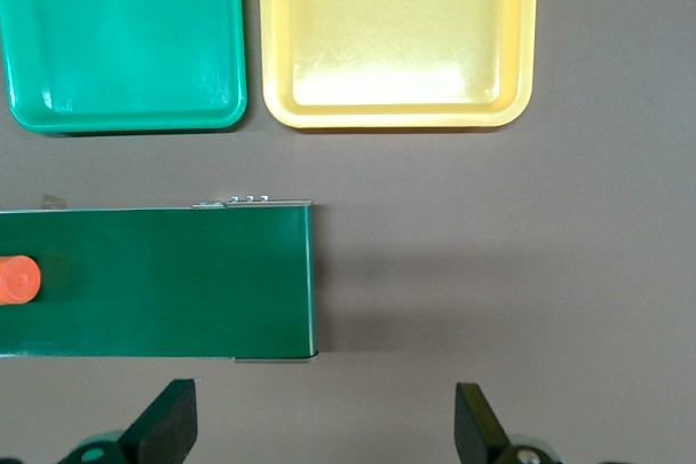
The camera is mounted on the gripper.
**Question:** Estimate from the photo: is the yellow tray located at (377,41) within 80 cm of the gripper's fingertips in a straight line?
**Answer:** yes

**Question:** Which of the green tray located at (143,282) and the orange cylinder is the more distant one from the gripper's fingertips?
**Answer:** orange cylinder

